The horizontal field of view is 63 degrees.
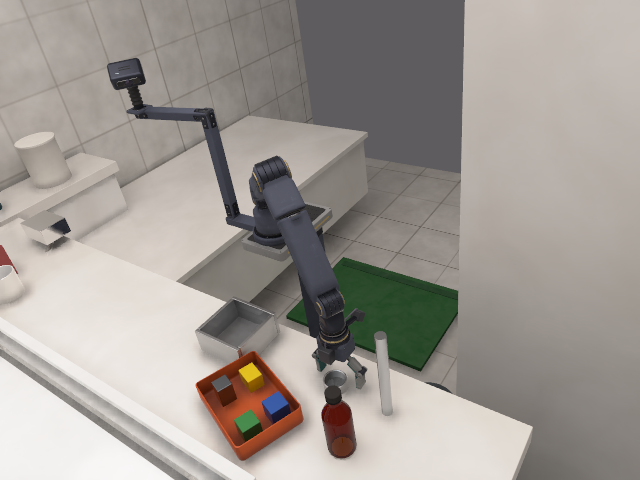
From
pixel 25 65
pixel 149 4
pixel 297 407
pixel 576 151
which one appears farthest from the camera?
pixel 149 4

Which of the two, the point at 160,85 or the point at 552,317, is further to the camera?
the point at 160,85

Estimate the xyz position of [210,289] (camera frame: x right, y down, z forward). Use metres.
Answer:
(-0.471, 0.213, 2.244)

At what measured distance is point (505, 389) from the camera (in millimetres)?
1525

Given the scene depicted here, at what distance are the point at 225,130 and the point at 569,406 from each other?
8.373 ft

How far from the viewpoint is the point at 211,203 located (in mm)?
2528

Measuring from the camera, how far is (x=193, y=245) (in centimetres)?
223.7

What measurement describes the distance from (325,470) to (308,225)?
1.613ft

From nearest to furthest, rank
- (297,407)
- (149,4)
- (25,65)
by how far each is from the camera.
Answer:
(297,407) → (25,65) → (149,4)

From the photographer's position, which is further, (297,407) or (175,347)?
(175,347)

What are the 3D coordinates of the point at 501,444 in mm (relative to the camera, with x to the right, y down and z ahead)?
(360, 405, 1034)

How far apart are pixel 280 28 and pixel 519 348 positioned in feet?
9.57

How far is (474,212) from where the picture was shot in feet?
4.13

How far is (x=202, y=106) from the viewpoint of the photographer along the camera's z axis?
3189 mm

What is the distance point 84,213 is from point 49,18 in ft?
2.91

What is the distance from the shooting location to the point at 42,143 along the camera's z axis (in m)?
2.20

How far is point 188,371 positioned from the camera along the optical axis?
1307mm

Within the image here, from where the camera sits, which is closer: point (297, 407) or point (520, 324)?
point (297, 407)

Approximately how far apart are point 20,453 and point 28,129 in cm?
171.7

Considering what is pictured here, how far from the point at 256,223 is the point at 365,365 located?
19.75 inches

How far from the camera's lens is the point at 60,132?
8.221 ft

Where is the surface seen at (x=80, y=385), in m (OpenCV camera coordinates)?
(-0.579, 0.352, 1.261)

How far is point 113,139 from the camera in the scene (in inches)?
108.11
